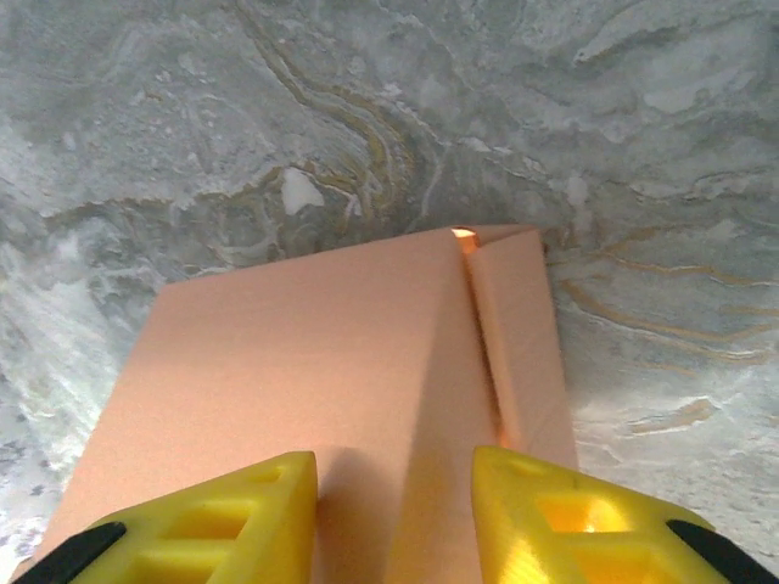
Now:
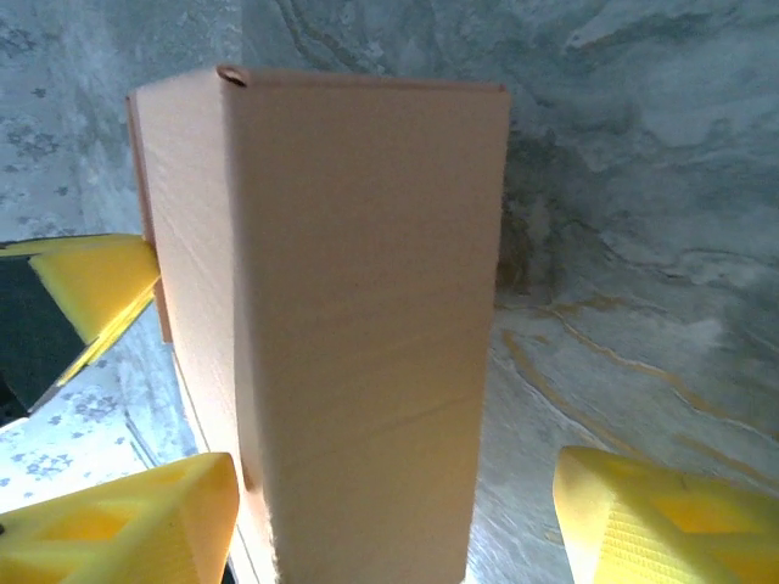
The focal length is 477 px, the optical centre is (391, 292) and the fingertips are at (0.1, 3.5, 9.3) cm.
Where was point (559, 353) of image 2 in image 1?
[614, 282]
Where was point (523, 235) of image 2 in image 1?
[565, 203]
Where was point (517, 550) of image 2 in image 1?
[609, 454]
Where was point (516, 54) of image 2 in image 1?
[533, 72]
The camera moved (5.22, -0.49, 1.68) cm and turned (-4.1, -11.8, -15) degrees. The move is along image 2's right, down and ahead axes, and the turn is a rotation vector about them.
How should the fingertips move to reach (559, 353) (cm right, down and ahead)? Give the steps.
Match in image 1: (614, 282)
Lens distortion: small
With the camera's turn undone = (614, 282) rotated by (4.1, 11.8, 15) degrees = (746, 324)
Shift in x = 746 - 559 = 187 px
Pixels from centre = 746 - 391 = 355 px
Depth = (focal length * move right - pixels from centre * move ahead) / shift = (477 * 5.22 - 355 * 1.68) / 187 = (2489.94 - 596.4) / 187 = 1893.54 / 187 = 10.1 cm
Right of the camera = (x - centre x) * depth / focal length = (559 - 391) * 10.1 / 477 = 3.6 cm
Down from the camera = (y - centre y) * depth / focal length = (353 - 292) * 10.1 / 477 = 1.3 cm
From the fingertips = (right, down, depth) - fingertips = (3.6, 1.3, 10.1) - (0.1, 3.5, 9.3) = (3.5, -2.2, 0.8) cm
If I closed now, would that point be between the fingertips? no
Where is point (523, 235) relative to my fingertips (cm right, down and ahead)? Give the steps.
Match in image 1: (565, 203)
Lens distortion: small
With the camera's turn undone = (565, 203) rotated by (4.1, 11.8, 15) degrees = (715, 224)
Shift in x = 715 - 523 = 192 px
Pixels from centre = 715 - 391 = 324 px
Depth = (focal length * move right - pixels from centre * move ahead) / shift = (477 * 5.22 - 324 * 1.68) / 192 = (2489.94 - 544.32) / 192 = 1945.62 / 192 = 10.1 cm
Right of the camera = (x - centre x) * depth / focal length = (523 - 391) * 10.1 / 477 = 2.8 cm
Down from the camera = (y - centre y) * depth / focal length = (235 - 292) * 10.1 / 477 = -1.2 cm
From the fingertips = (right, down, depth) - fingertips = (2.8, -1.2, 10.1) - (0.1, 3.5, 9.3) = (2.7, -4.7, 0.8) cm
If I closed now, would that point be between the fingertips? no
